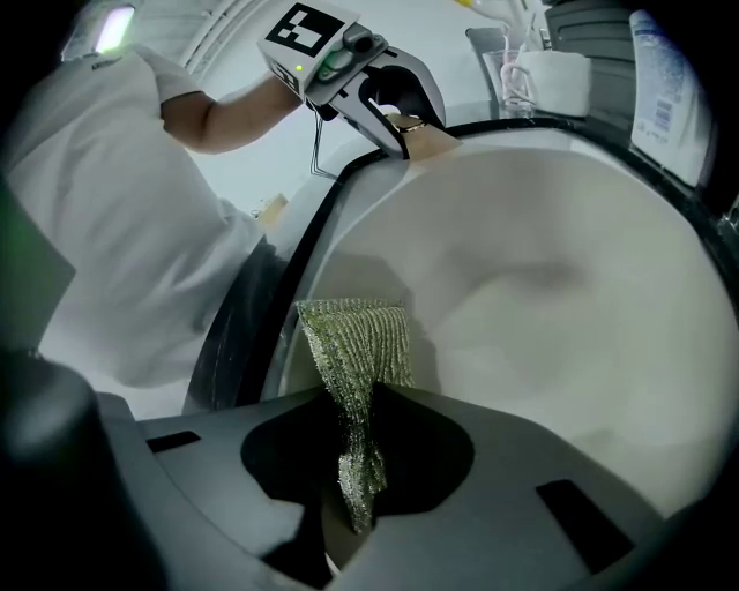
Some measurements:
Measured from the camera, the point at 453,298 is 15.0 cm away.
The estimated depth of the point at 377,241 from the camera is 12.7 cm.
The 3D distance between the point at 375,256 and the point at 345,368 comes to 8.2 cm.
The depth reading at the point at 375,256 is 13.0 cm.
